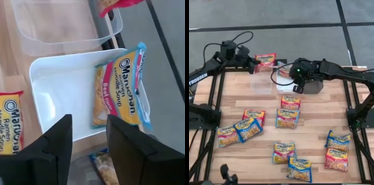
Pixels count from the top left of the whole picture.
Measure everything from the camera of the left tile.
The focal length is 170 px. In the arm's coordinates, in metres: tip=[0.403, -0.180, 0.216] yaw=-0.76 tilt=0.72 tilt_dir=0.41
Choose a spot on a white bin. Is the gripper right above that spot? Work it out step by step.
White bin: pixel (61, 88)
Where the gripper would land: (41, 135)
Error right in the image ≈ 0.032 m
Error up in the image ≈ 0.094 m
Image right, in the arm's axes = (cos(yaw), sin(yaw)) = (cos(-0.76), sin(-0.76)) = (0.725, -0.689)
Image up, in the arm's axes = (-sin(yaw), cos(yaw)) = (0.689, 0.725)
Move = error right × image right + error up × image up = 0.032 × (0.725, -0.689) + 0.094 × (0.689, 0.725) = (0.088, 0.046) m
New position = tip + move = (0.403, -0.180) + (0.088, 0.046) = (0.491, -0.134) m
Distance to move = √(0.088² + 0.046²) = 0.099 m
Lined up (within 0.02 m)? 0.099 ≥ 0.02, so no
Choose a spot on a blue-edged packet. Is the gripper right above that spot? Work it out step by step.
Blue-edged packet: pixel (120, 84)
Where the gripper would land: (41, 135)
Error right in the image ≈ 0.118 m
Error up in the image ≈ 0.085 m
Image right, in the arm's axes = (cos(yaw), sin(yaw)) = (cos(-0.76), sin(-0.76)) = (0.725, -0.689)
Image up, in the arm's axes = (-sin(yaw), cos(yaw)) = (0.689, 0.725)
Move = error right × image right + error up × image up = 0.118 × (0.725, -0.689) + 0.085 × (0.689, 0.725) = (0.144, -0.020) m
New position = tip + move = (0.403, -0.180) + (0.144, -0.020) = (0.547, -0.200) m
Distance to move = √(0.144² + (-0.020)²) = 0.145 m
Lined up (within 0.02 m)? 0.145 ≥ 0.02, so no
